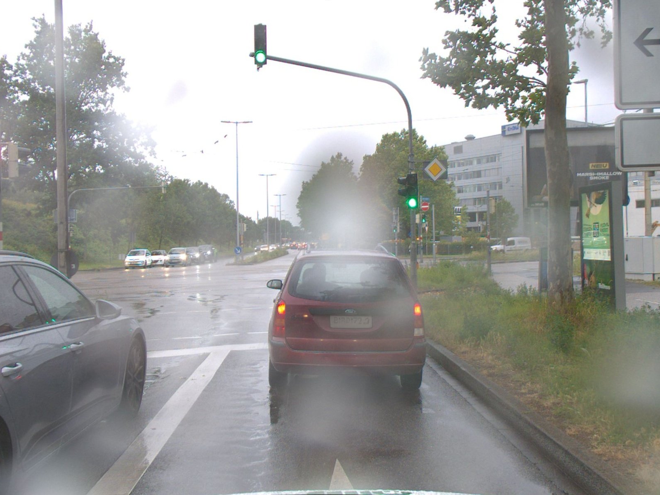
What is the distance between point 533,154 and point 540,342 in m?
3.08

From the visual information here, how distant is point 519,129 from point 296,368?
3.07 m

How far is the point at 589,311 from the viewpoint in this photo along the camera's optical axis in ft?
32.8

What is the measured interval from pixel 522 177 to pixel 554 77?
0.96 m

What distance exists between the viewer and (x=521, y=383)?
22.2 feet

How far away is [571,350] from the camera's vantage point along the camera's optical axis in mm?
7902

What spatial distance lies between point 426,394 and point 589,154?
2.70m

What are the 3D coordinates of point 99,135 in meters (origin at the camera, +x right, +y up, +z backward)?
(-23.07, 10.64, -66.29)

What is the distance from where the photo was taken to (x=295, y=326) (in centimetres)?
642

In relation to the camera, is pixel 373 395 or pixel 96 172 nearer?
pixel 373 395

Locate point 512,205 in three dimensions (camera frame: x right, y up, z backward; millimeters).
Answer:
(1819, 396, -6633)

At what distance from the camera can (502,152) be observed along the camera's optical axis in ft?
21.9

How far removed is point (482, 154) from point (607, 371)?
2.37 meters

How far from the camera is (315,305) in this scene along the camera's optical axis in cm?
643

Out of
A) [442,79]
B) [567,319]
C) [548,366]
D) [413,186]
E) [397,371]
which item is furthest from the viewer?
[413,186]

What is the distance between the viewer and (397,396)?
652 cm

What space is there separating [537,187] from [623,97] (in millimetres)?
1095

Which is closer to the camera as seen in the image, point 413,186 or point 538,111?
point 538,111

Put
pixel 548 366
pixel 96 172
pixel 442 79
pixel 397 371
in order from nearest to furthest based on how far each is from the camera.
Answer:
1. pixel 397 371
2. pixel 548 366
3. pixel 442 79
4. pixel 96 172

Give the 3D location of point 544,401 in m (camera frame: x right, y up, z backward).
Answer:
(1.98, -1.35, -6.17)

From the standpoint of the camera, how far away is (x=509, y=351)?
8.29 metres

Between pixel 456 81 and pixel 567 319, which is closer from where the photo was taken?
pixel 567 319

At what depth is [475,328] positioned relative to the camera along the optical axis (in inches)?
357
